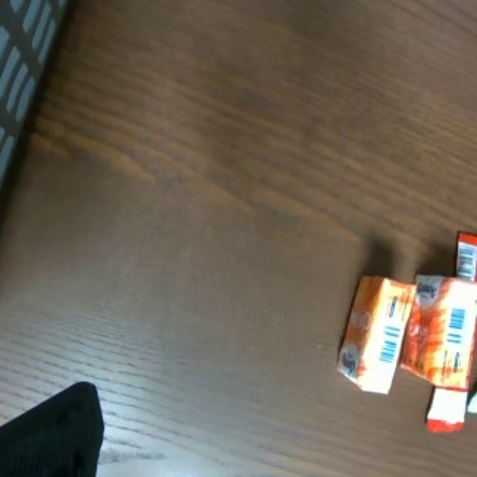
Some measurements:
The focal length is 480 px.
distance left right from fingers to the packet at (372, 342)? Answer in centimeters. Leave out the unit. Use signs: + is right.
+5.2
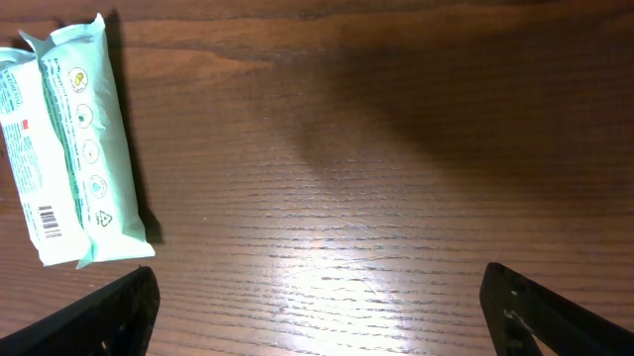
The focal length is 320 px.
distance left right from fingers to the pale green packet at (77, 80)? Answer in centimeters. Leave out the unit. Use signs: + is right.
-12.4
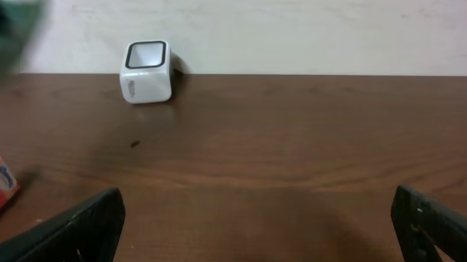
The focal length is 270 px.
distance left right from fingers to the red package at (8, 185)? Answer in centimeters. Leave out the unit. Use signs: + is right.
-28.3
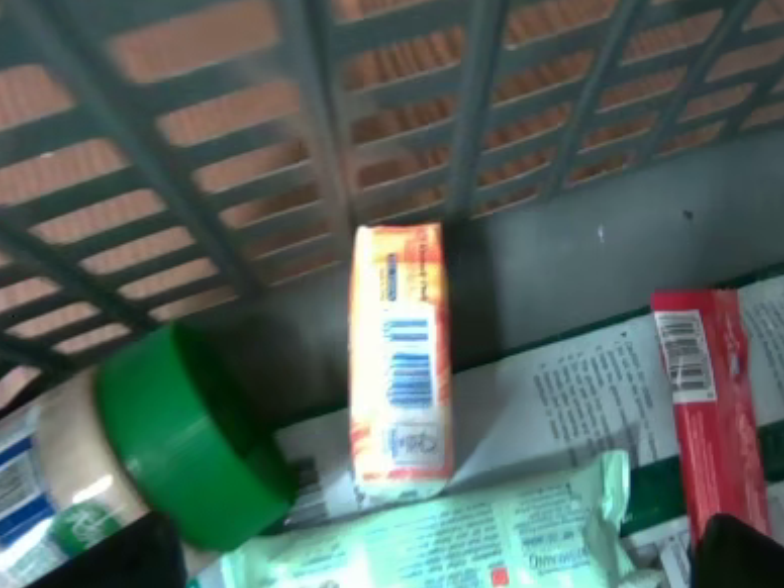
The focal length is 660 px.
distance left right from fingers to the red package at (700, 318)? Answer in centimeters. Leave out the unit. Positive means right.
+9.4
